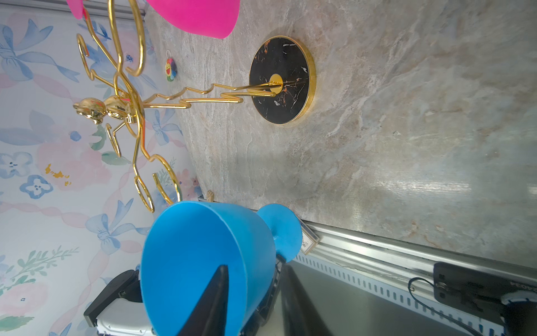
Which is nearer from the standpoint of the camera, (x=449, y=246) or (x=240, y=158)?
(x=449, y=246)

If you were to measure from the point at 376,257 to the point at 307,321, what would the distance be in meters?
0.407

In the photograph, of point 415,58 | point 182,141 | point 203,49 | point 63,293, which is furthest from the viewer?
point 182,141

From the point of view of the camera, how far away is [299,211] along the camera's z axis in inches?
18.97

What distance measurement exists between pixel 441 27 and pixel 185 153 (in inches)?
32.92

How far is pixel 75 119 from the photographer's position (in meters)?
0.604

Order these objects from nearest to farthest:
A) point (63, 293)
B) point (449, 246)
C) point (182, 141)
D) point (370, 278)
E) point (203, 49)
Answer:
point (449, 246) → point (370, 278) → point (203, 49) → point (63, 293) → point (182, 141)

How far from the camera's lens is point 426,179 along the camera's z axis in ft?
0.931

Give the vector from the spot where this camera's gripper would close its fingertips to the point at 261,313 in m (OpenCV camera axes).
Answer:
(0.007, 0.122, 0.145)

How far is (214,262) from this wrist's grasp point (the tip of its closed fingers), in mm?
71

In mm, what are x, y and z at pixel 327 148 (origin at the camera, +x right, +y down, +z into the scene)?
(141, -36, 375)

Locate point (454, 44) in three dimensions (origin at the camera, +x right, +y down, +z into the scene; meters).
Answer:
(0.237, -0.138, 0.224)

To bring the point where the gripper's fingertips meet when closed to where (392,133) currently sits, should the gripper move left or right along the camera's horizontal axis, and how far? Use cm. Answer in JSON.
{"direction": "right", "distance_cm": 21.2}

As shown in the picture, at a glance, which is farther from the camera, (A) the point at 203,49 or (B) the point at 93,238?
(B) the point at 93,238

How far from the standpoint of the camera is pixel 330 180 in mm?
393

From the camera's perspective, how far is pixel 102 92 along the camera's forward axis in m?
0.655

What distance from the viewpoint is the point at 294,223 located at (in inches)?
9.58

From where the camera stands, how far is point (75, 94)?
1.988 ft

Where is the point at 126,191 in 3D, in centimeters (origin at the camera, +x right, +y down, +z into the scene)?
(-47.8, 7.9, 69.3)

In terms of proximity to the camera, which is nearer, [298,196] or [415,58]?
[415,58]

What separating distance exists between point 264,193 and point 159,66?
669mm

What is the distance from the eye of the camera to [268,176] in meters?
0.518

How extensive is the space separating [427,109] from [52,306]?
1.020 meters

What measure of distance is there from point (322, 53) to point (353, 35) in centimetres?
5.1

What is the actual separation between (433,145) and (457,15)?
144 millimetres

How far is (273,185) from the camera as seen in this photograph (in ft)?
1.697

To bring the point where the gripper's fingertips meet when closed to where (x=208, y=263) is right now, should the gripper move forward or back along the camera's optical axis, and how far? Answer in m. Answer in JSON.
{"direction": "forward", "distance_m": 0.057}
